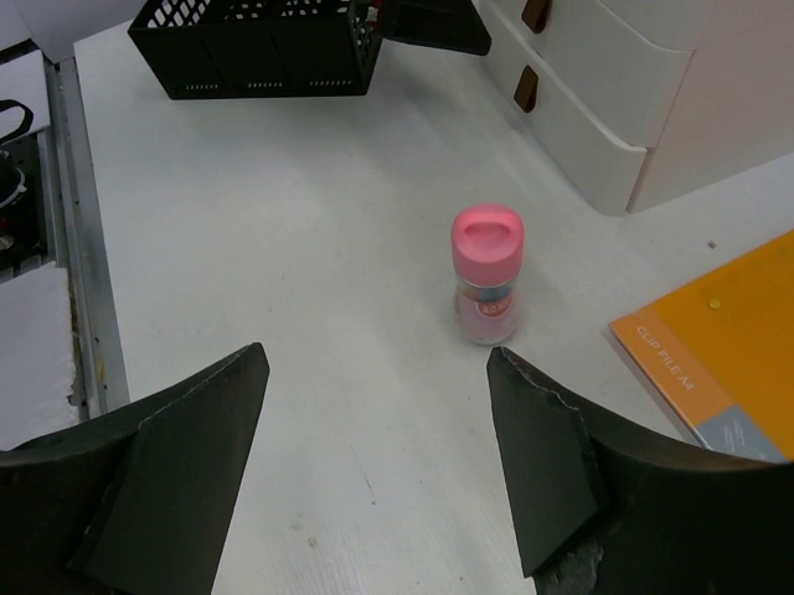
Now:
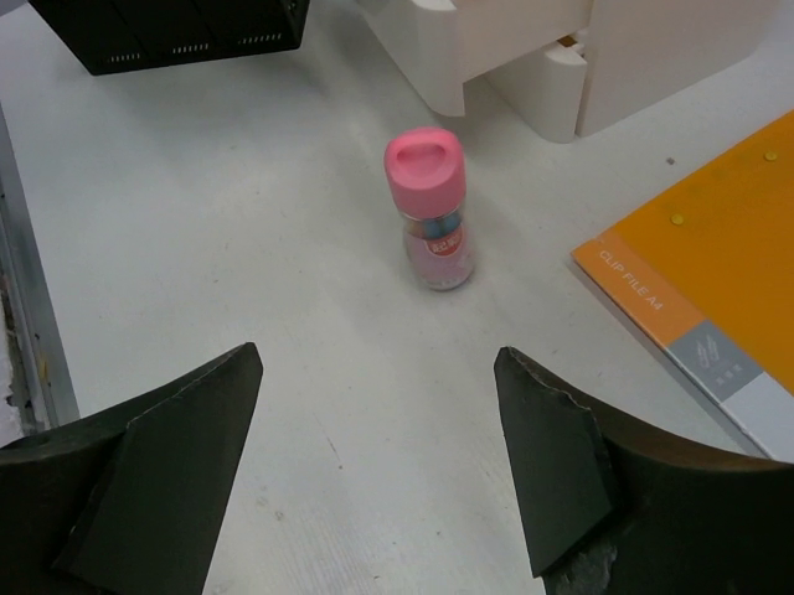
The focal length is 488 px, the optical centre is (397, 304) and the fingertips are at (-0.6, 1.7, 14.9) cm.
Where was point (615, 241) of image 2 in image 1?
[653, 318]
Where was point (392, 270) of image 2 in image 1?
[437, 320]
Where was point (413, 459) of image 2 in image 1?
[443, 503]
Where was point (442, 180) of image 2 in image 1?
[503, 256]
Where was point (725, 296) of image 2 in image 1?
[755, 384]
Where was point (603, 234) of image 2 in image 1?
[642, 310]
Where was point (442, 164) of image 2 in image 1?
[504, 242]
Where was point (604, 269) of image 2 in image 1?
[640, 344]
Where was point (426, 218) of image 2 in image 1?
[482, 286]
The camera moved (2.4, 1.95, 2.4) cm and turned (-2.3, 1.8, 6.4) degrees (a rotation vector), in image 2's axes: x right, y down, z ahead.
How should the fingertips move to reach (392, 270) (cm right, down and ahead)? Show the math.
Match in image 1: (437, 320)
Lens distortion: small
Without the rotation = (437, 320) rotated by (2.3, -1.8, -6.4) degrees = (422, 297)
Shift in x = 422 − 392 = 30 px
Pixels from centre = 422 − 397 = 25 px
Depth = (focal length × move right − pixels from centre × move ahead) / shift = (488 × 2.4 − 25 × 2.4) / 30 = (1171.2 − 60) / 30 = 1111.2 / 30 = 37.0 cm
Right of the camera = (x − centre x) × depth / focal length = (392 − 397) × 37.0 / 488 = -0.4 cm
Down from the camera = (y − centre y) × depth / focal length = (270 − 304) × 37.0 / 488 = -2.6 cm
Offset = (right, down, depth) − fingertips = (-0.4, -2.6, 37.0) − (-0.6, 1.7, 14.9) = (0.2, -4.3, 22.1) cm
Between the fingers? no
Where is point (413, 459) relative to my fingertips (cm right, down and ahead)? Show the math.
Match in image 1: (443, 503)
Lens distortion: small
Without the rotation = (443, 503) rotated by (2.3, -1.8, -6.4) degrees = (447, 475)
Shift in x = 447 − 413 = 34 px
Pixels from centre = 447 − 397 = 50 px
Depth = (focal length × move right − pixels from centre × move ahead) / shift = (488 × 2.4 − 50 × 2.4) / 34 = (1171.2 − 120) / 34 = 1051.2 / 34 = 30.9 cm
Right of the camera = (x − centre x) × depth / focal length = (413 − 397) × 30.9 / 488 = 1.0 cm
Down from the camera = (y − centre y) × depth / focal length = (459 − 304) × 30.9 / 488 = 9.8 cm
Offset = (right, down, depth) − fingertips = (1.0, 9.8, 30.9) − (-0.6, 1.7, 14.9) = (1.6, 8.1, 16.0) cm
Between the fingers? no
